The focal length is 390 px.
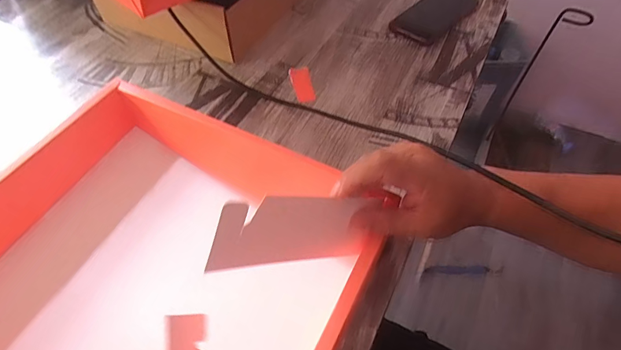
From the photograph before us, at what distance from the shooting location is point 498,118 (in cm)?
140.5

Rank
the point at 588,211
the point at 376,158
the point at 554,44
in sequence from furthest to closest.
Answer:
the point at 554,44 > the point at 588,211 > the point at 376,158

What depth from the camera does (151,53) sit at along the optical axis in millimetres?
584

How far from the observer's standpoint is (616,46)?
1.006 meters

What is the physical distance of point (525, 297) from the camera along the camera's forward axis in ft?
3.375

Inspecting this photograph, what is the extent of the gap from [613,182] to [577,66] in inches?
37.72

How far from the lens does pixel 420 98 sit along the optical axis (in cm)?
52.7

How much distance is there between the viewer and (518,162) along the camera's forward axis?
136.7 cm

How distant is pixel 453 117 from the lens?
1.654 ft

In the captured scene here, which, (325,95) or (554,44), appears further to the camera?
(554,44)

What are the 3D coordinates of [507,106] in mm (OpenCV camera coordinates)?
(695, -243, 1359)

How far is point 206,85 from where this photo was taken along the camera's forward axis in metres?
0.544

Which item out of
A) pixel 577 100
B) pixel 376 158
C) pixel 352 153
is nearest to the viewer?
pixel 376 158

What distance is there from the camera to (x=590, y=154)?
4.539ft

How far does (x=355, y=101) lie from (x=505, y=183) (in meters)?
0.245

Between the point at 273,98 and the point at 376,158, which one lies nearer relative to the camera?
the point at 376,158

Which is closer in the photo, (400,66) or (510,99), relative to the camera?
(400,66)

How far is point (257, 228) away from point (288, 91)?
12.36 inches

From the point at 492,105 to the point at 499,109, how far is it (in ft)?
0.124

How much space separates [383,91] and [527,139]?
3.545 ft

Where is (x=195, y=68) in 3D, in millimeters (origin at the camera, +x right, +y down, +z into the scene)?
(-167, -155, 562)

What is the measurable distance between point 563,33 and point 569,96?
32.8cm

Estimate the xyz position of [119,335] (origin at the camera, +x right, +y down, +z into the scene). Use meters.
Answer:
(-0.186, 0.156, 0.379)
